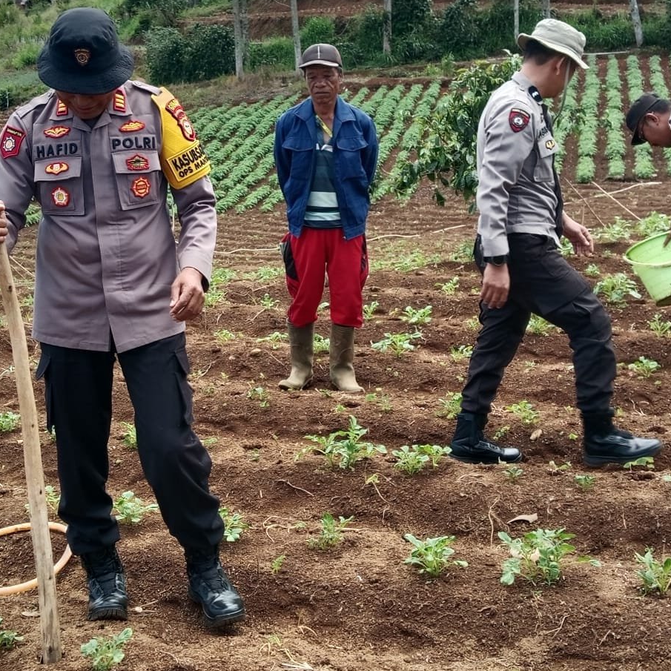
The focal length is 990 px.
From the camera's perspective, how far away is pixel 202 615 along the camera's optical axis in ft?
10.7

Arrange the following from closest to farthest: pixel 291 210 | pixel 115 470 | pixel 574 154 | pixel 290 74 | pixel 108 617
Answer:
1. pixel 108 617
2. pixel 115 470
3. pixel 291 210
4. pixel 574 154
5. pixel 290 74

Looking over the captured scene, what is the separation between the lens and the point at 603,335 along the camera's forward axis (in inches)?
161

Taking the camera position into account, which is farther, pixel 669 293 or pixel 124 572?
pixel 669 293

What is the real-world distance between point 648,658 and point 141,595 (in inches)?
64.0

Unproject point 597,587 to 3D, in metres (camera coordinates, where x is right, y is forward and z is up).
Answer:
(0.82, 3.23, -0.79)

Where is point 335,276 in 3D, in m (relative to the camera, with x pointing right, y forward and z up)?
(0.00, 5.38, 0.33)

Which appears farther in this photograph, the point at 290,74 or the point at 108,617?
the point at 290,74

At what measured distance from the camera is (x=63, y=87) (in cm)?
291

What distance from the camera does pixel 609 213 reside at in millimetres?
13565

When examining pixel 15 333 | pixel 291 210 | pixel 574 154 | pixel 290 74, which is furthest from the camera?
pixel 290 74

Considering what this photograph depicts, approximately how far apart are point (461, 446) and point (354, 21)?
33458 millimetres

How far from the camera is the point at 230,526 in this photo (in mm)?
3732

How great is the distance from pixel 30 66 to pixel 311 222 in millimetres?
37531

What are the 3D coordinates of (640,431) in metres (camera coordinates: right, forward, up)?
(1.35, 4.51, -0.42)

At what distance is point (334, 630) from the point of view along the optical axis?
317 cm

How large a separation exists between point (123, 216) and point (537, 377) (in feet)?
9.75

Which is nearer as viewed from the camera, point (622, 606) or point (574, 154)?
point (622, 606)

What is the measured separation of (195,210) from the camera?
3.18m

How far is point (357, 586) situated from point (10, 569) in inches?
51.7

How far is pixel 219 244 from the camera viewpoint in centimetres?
1505

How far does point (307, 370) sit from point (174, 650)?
2.66 metres

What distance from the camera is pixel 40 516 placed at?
2836 millimetres
